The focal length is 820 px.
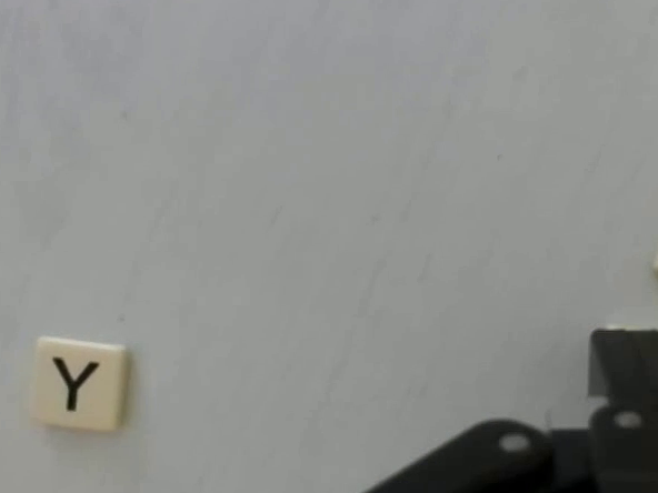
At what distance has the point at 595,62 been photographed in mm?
170

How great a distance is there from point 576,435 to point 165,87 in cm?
11.5

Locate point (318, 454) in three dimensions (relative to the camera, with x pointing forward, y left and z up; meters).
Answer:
(0.182, 0.002, -0.046)

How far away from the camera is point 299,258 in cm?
18.2

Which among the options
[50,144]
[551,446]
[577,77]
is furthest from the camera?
[50,144]

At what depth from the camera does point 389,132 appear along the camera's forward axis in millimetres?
178

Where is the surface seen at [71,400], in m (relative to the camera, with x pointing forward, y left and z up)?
(0.188, 0.054, -0.033)

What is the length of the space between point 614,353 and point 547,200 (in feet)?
0.13

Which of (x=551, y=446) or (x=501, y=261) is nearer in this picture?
(x=551, y=446)

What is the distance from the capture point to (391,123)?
17.8cm

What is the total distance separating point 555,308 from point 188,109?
0.09m

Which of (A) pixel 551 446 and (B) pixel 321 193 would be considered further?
(B) pixel 321 193

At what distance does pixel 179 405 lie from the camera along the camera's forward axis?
188mm

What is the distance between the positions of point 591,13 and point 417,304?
7.3 cm

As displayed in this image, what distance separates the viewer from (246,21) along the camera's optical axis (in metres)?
0.18

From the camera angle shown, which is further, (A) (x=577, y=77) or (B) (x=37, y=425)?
(B) (x=37, y=425)

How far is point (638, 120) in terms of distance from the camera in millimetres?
168

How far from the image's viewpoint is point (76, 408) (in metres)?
0.19

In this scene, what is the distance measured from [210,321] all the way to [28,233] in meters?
0.04

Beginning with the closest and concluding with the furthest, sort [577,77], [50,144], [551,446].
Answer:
[551,446] < [577,77] < [50,144]

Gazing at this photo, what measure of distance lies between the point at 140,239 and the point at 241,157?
0.03 metres

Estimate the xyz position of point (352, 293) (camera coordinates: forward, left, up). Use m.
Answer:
(0.180, -0.005, -0.010)

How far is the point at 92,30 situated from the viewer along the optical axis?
0.620 feet
